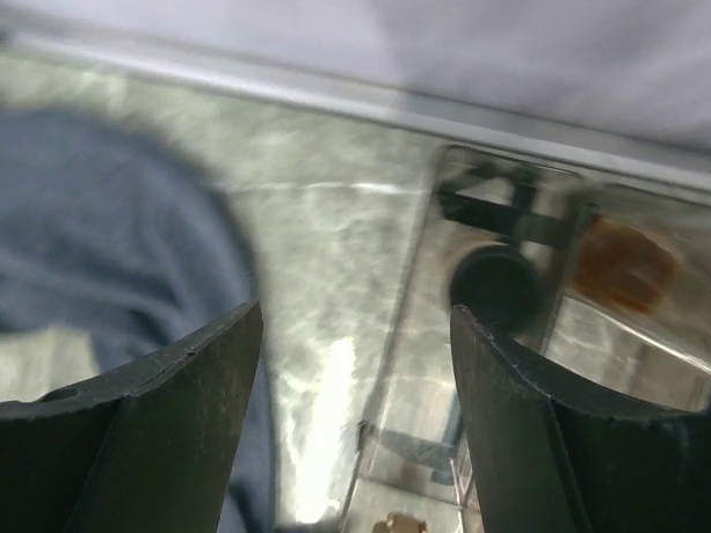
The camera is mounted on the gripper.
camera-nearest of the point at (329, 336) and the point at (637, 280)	the point at (637, 280)
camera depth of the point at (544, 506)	67 mm
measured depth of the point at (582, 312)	282 mm
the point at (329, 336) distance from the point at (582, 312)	163 mm
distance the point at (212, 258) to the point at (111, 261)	69 mm
